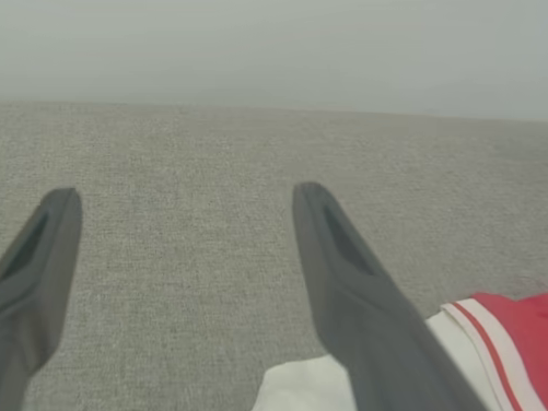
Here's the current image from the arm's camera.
Query: Between the point at (356, 192) and the point at (271, 402), what's the distance? Give it in inches. Reply in plain English.
Result: About 6.7 in, straight-line.
Query: Compute the depth of the point at (152, 335) in camera coordinates. Give it in inches. Reply in plain English.
Result: It's 9.3 in away.
Query: Check whether the distance from the camera to the point at (356, 192) is below 25 in. Reply YES or NO.
Result: YES
Query: Work out how far the point at (271, 402) is from the camera's viewpoint. Give it in inches. Reply in plain English.
Result: 8.3 in.
Query: For this image, determine the depth of the point at (365, 117). Give it in inches. Reply in plain English.
Result: Estimated at 17.9 in.
